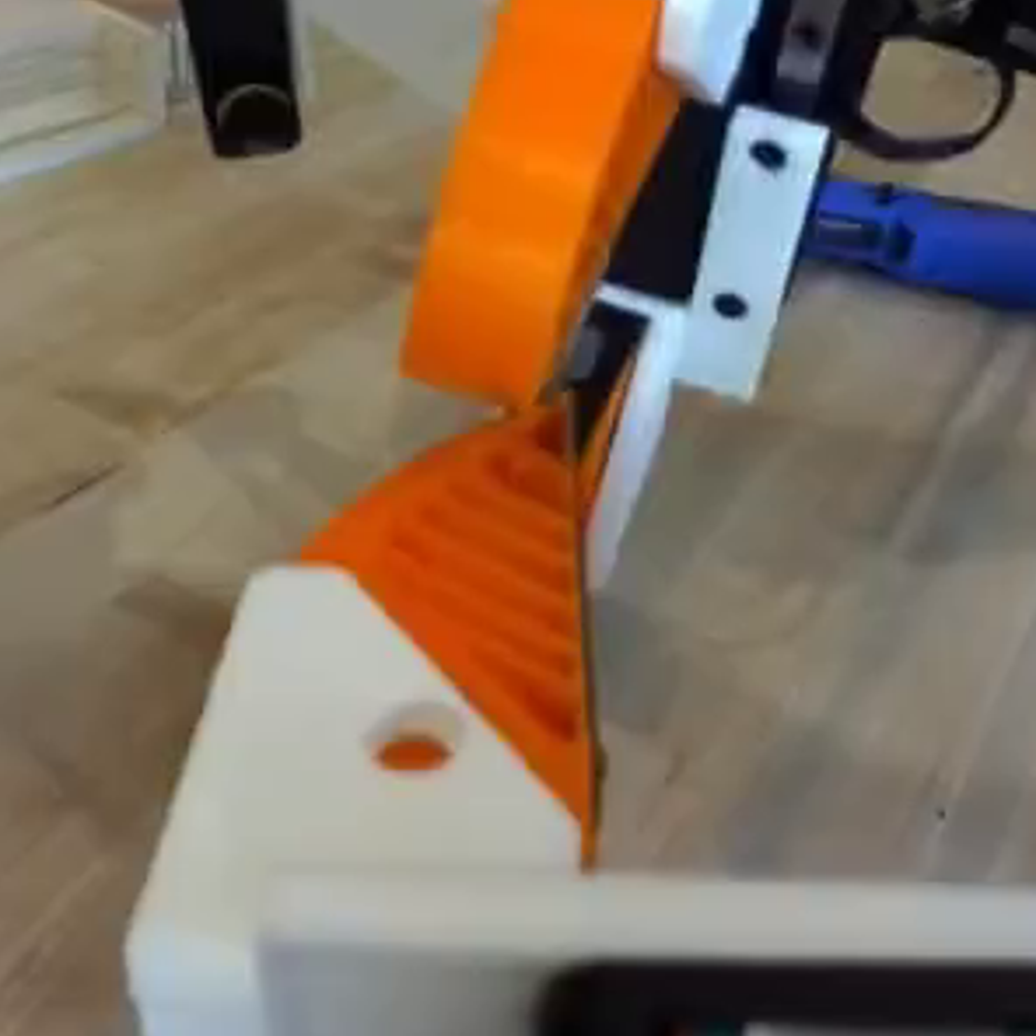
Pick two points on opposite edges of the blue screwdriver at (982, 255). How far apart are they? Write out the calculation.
Real size: about 4.5 cm
Opposite edges: (975, 297), (992, 204)
Apparent size = sqrt((992 - 975)^2 + (297 - 204)^2) = 95 px
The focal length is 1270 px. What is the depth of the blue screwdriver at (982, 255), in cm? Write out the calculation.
Distance from the camera = focal length * real size / apparent size = 1270 * 4.5 / 95 = 60.2 cm
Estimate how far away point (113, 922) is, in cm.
30.5
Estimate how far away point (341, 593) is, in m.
0.121
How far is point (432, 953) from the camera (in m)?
0.083
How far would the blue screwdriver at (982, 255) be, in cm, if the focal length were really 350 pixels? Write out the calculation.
Distance from the camera = focal length * real size / apparent size = 350 * 4.5 / 95 = 16.6 cm
